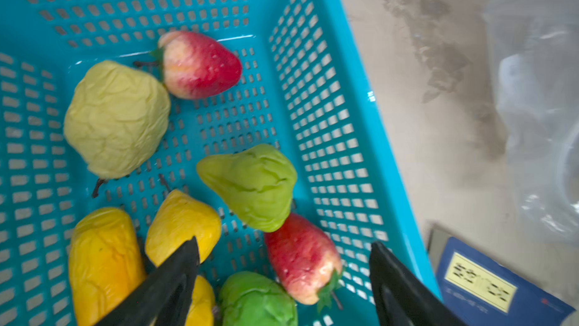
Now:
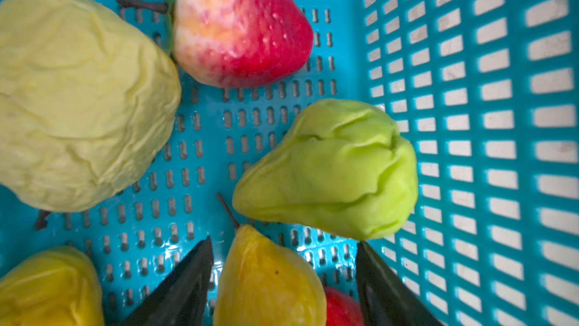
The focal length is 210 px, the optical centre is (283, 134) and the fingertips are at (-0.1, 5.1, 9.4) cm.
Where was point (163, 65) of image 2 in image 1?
[160, 88]
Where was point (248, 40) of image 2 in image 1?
[201, 70]
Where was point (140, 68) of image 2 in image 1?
[150, 89]
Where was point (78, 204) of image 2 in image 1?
[122, 167]
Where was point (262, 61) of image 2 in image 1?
[211, 79]
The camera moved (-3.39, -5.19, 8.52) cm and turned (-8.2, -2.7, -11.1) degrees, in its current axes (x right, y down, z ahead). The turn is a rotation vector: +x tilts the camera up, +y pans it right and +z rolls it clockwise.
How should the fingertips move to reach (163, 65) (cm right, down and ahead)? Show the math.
Same point in image 1: (160, 88)
Lens distortion: small, but non-square pixels can throw off triangulation
Depth by eye: about 8.3 cm
Right of the camera: about -4.8 cm
Down from the camera: about -2.5 cm
Offset = (right, down, depth) - fingertips = (-4.8, -2.5, 8.3) - (-0.1, 5.1, 9.4) = (-4.7, -7.6, -1.1) cm
Would the fingertips close on that exact spot? no
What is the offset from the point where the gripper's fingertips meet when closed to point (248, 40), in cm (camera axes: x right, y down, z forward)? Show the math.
Same point in image 1: (201, 70)
Lens distortion: small
With the camera's turn undone = (201, 70) rotated by (8.2, 2.7, 11.1) degrees = (225, 22)
Disparity in x = 225 - 248 = -23 px
Pixels from centre = 225 - 283 = -58 px
Depth = (focal length * move right - pixels from centre * move ahead) / disparity = (210 * (-3.39) - (-58) * 8.52) / (-23) = (-711.9 - (-494.16)) / (-23) = -217.74 / (-23) = 9.5 cm
Right of the camera: about -1.6 cm
Down from the camera: about -3.9 cm
Offset = (right, down, depth) - fingertips = (-1.6, -3.9, 9.5) - (-0.1, 5.1, 9.4) = (-1.5, -9.0, 0.1) cm
Would the fingertips close on that exact spot? no
